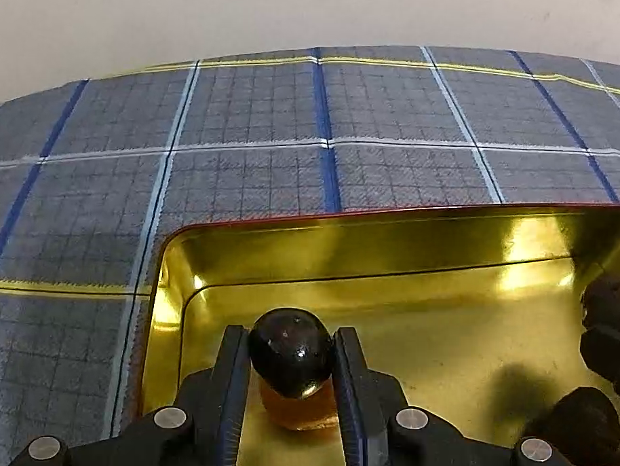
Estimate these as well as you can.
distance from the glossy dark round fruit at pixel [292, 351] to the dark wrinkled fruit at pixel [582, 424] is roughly 12.6 cm
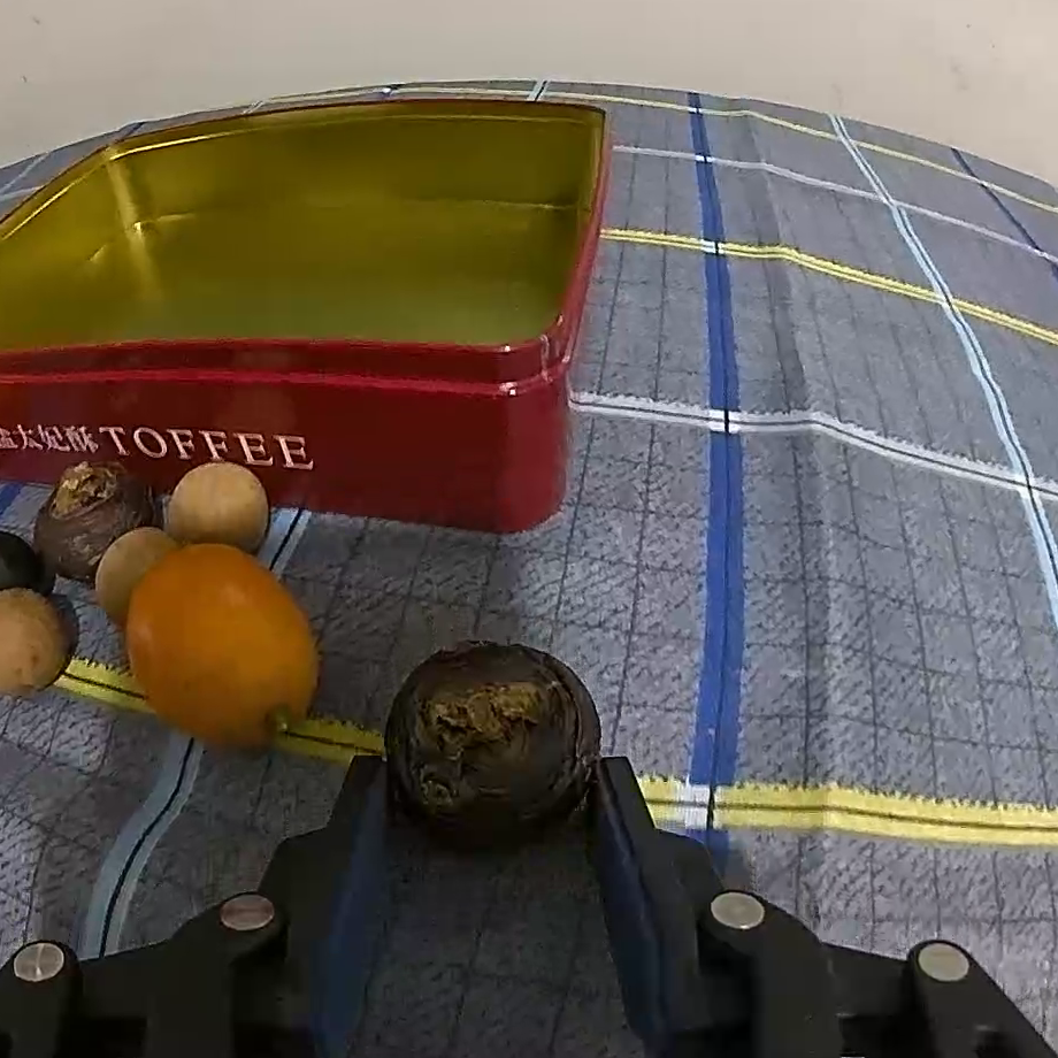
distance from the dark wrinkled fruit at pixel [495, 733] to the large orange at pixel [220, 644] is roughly 5.0 cm
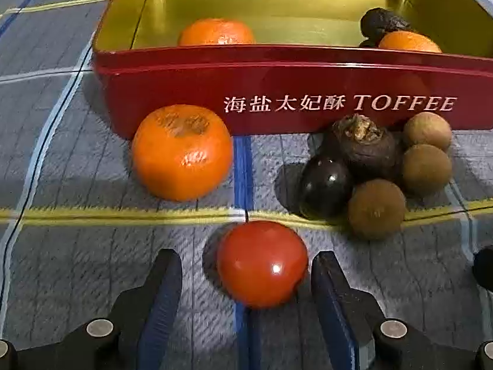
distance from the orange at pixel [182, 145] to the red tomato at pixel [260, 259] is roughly 5.3 cm
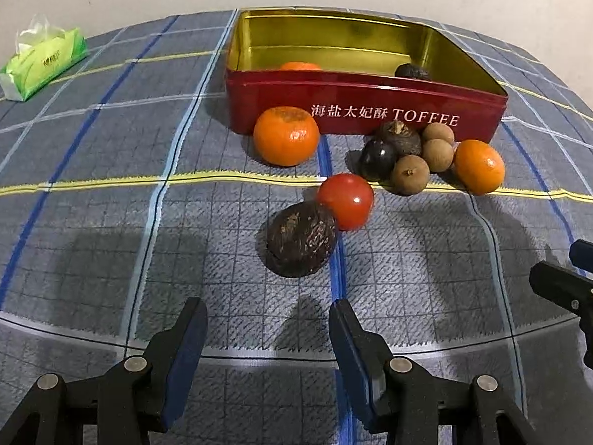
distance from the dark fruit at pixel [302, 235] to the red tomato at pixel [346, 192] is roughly 3.6 cm
